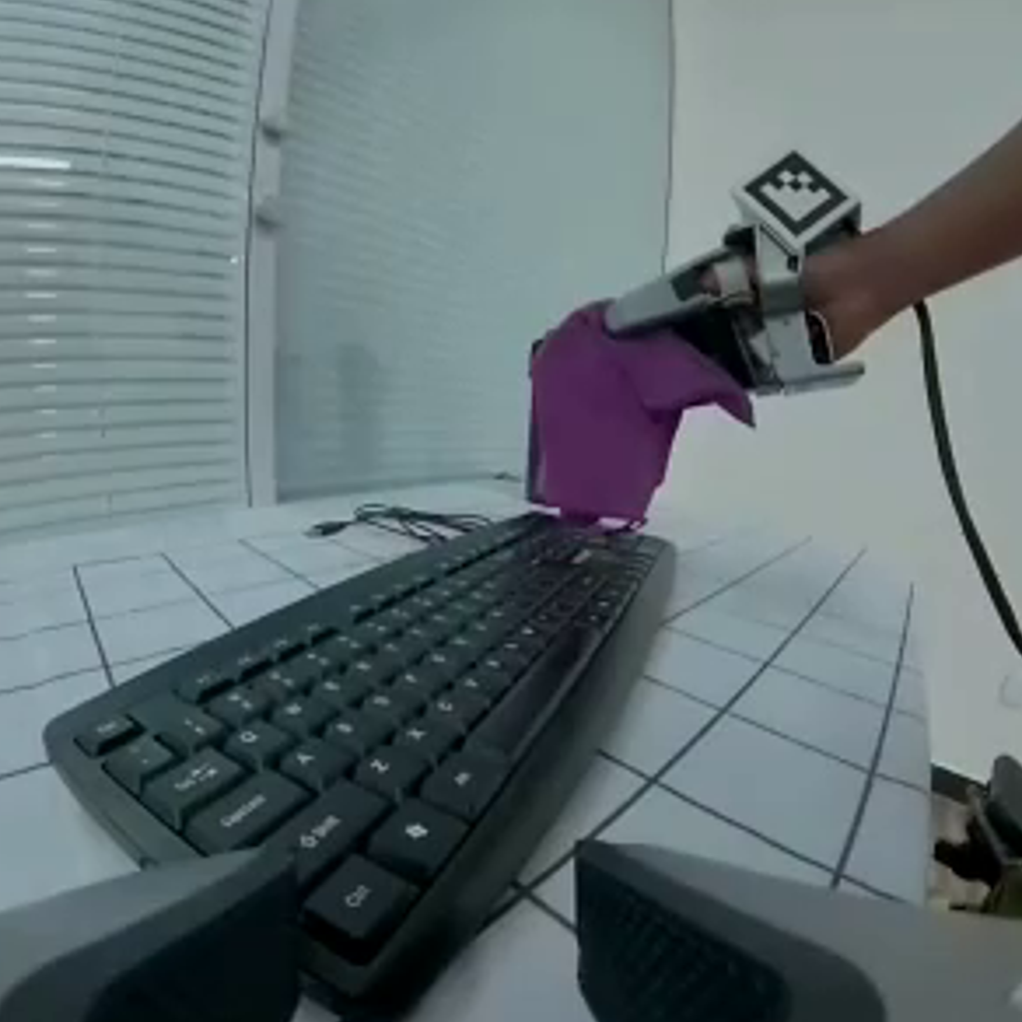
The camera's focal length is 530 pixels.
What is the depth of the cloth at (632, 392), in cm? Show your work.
Actual span ≈ 15.4 cm
Endpoints: (537, 473), (687, 347)
Span in the image = √((687 − 537)² + (473 − 347)²) = 196 px
Depth = focal length × actual span ÷ span in the image = 530 × 15.4 ÷ 196 = 41.6 cm
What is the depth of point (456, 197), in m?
0.690
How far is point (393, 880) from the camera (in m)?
0.111
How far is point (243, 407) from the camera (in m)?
0.567
